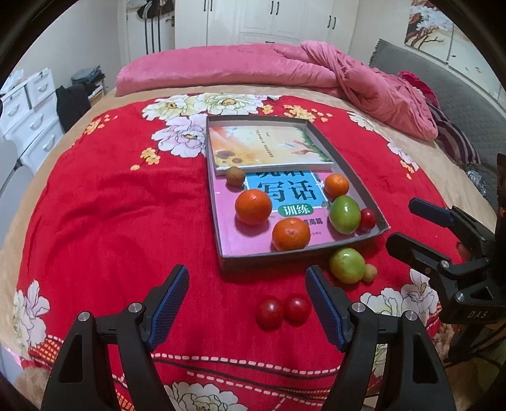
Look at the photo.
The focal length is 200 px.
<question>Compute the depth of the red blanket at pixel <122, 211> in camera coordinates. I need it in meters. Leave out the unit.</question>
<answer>0.230</answer>
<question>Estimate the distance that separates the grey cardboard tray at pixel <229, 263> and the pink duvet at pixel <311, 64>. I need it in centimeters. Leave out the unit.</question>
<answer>86.4</answer>
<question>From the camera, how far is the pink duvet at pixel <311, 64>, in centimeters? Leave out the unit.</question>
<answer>61.3</answer>
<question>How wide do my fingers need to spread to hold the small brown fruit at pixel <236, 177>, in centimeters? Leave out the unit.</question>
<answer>2.6</answer>
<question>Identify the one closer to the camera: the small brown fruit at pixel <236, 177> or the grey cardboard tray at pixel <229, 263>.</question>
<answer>grey cardboard tray</answer>
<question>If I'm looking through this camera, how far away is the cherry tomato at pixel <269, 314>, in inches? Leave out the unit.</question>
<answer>6.4</answer>
